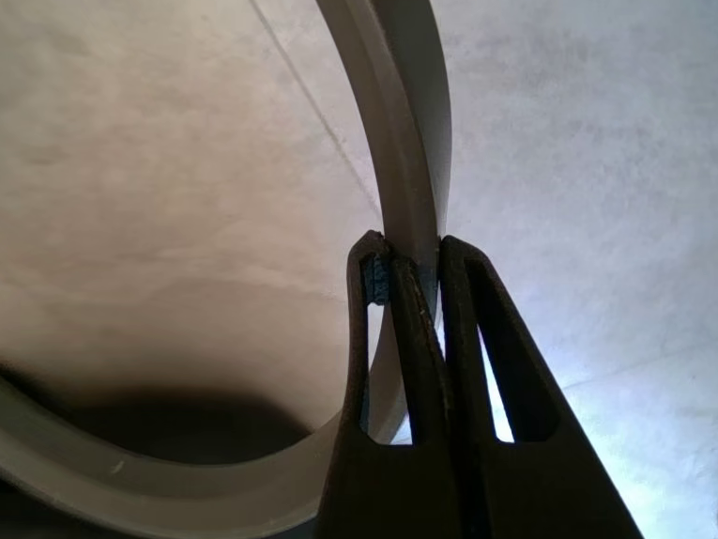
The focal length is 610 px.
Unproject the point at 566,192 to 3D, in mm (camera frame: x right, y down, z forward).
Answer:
(170, -64, 492)

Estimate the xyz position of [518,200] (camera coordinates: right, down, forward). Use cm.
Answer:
(13.1, -5.7, 49.6)

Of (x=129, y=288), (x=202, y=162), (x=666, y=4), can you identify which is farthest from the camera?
(x=129, y=288)

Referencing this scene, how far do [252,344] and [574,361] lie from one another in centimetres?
33.6

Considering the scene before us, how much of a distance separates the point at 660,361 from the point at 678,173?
244mm

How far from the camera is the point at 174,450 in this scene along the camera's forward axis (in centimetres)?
58.4

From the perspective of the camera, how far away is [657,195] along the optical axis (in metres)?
0.498

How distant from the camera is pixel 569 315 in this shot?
588 mm

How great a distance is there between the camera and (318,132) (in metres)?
0.449

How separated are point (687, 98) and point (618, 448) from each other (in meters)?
0.466

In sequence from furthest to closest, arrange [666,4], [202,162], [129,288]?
[129,288], [202,162], [666,4]

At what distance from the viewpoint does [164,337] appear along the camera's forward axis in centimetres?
58.3

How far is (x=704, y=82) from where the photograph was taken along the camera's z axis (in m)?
0.433

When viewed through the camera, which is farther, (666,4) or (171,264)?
(171,264)

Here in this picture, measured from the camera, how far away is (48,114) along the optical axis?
0.435m

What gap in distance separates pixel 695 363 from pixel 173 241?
55.2 centimetres

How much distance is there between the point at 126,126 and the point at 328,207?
0.160 meters

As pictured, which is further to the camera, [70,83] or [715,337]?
[715,337]

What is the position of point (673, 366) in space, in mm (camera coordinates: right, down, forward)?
(342, 105, 644)

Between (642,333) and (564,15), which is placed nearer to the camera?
(564,15)

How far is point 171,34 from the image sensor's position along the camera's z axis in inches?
15.73

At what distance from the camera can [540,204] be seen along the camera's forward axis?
0.500 m

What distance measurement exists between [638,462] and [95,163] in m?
0.710
